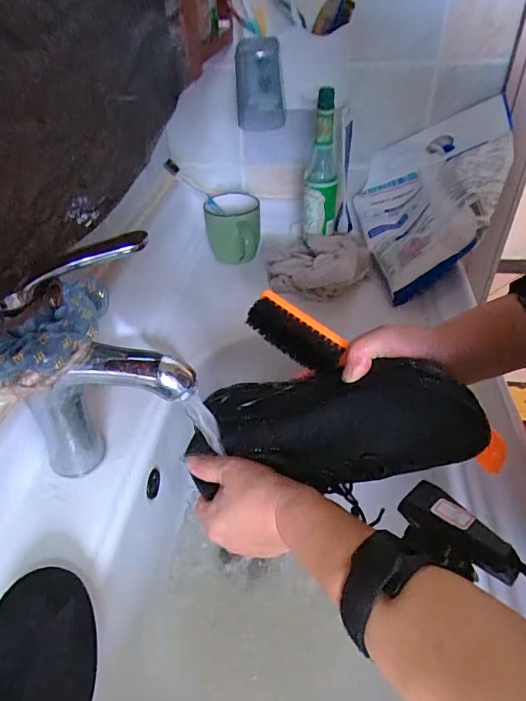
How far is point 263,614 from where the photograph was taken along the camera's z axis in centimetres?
45.0

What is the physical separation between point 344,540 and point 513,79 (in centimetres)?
70.2

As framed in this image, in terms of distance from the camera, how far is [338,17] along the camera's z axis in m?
0.567

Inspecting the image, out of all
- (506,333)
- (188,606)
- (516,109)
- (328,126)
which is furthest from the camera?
(516,109)

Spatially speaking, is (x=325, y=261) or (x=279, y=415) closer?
(x=279, y=415)

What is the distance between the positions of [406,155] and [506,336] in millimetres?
499

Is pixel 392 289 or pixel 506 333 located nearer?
pixel 506 333

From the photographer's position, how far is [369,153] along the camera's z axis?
0.745 meters

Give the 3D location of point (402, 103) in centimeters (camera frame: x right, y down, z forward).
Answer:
(21.4, -37.8, 69.7)

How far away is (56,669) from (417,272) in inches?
22.08

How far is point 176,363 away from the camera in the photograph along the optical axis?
337mm

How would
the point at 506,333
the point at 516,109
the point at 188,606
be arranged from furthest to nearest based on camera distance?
1. the point at 516,109
2. the point at 188,606
3. the point at 506,333

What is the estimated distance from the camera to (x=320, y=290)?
2.054 ft

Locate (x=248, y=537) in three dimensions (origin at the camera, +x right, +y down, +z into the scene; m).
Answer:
(-0.011, 0.144, 0.351)

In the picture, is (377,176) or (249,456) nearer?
(249,456)

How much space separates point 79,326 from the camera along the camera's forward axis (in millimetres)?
315

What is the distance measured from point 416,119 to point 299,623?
0.712 meters

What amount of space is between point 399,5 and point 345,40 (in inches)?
3.85

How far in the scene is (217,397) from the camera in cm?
42.2

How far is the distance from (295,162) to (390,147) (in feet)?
0.508

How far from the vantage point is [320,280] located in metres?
0.621

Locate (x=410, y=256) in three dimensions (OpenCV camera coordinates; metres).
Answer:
(0.203, -0.128, 0.624)

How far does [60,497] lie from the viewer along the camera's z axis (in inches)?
15.69
